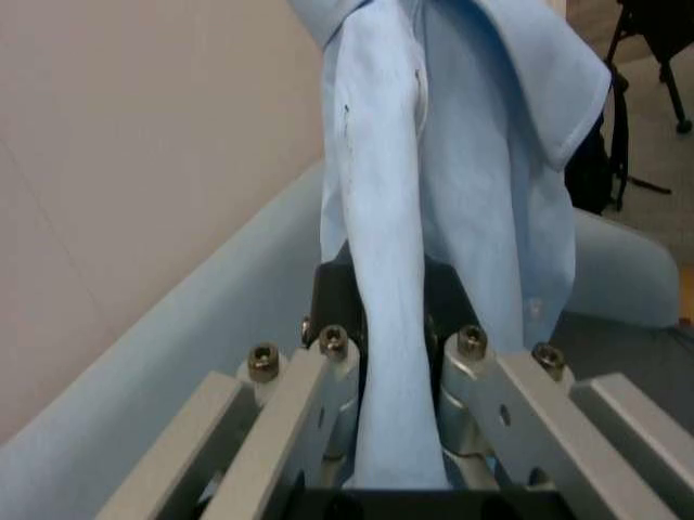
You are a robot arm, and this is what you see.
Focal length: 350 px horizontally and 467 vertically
So is the point at (633, 278) further from the camera than 1.5 m, would you say? Return a boolean.
Answer:
false
What distance separates the point at (69, 466) from the camera? (in m) Roughly is fine. Leave out the unit.
Answer:
0.45
How far into the scene is the point at (60, 438), counting from the camera? (in m) Roughly is fine. Leave out the unit.
Answer:
0.45
What depth would a depth sensor at the camera report for the point at (596, 281)? (in m) Roughly is fine. Leave out the unit.
Answer:
0.68
What's the depth of the point at (132, 416) in this frame? (in m) Roughly is fine. Leave out the unit.
Answer:
0.50
